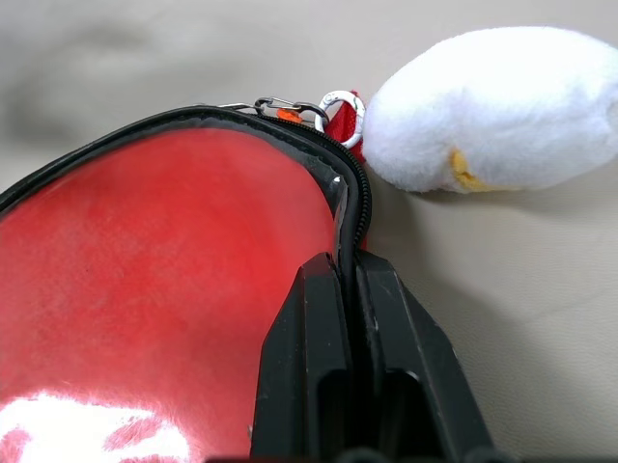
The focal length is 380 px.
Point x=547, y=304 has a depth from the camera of 0.100 m.
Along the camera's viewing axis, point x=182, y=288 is 0.111 m out.
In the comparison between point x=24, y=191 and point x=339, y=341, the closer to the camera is point x=339, y=341.
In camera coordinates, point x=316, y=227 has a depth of 0.104 m.
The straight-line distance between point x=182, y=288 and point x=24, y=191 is 0.093 m.
